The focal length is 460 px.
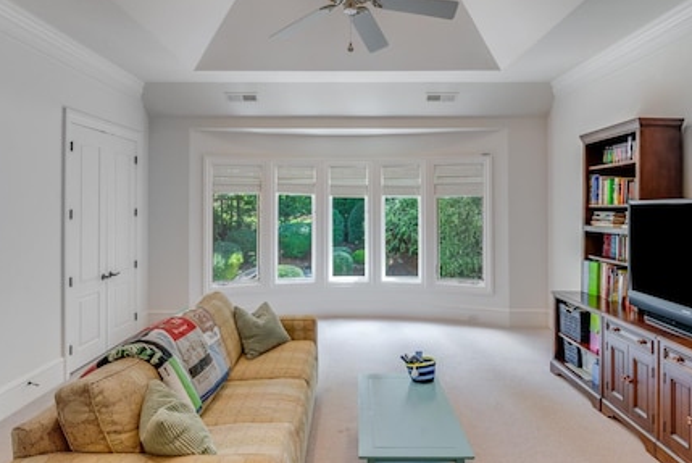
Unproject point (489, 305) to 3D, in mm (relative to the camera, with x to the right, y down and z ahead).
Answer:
(1860, 962, 5848)

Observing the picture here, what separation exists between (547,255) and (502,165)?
1.28m

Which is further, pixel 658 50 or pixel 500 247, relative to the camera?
pixel 500 247

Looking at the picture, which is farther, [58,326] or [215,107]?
[215,107]

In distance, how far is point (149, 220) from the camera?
585 centimetres

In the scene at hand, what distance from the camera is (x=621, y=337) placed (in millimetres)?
3102

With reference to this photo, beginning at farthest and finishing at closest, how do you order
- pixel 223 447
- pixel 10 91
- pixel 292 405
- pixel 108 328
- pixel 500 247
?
pixel 500 247 > pixel 108 328 > pixel 10 91 > pixel 292 405 > pixel 223 447

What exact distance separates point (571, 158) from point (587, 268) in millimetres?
1634

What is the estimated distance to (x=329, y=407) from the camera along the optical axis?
343cm

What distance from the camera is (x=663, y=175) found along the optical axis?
10.7ft

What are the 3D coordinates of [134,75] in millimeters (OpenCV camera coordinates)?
(-2308, -1710, 5060)

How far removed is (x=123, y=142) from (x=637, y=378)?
529 cm

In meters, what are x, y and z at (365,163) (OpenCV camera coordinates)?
(0.28, -0.94, 6.35)

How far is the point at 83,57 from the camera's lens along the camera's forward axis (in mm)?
4261

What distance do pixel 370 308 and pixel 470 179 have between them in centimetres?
221

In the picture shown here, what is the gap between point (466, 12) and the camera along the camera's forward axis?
423 cm

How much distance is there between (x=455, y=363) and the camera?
4369mm

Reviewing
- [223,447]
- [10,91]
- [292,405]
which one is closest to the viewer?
[223,447]

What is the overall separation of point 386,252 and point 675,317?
3.86m

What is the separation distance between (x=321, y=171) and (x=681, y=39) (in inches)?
164

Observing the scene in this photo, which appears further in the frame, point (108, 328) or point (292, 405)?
point (108, 328)

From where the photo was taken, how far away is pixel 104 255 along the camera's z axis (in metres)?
4.80

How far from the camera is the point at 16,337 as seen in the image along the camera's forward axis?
354cm
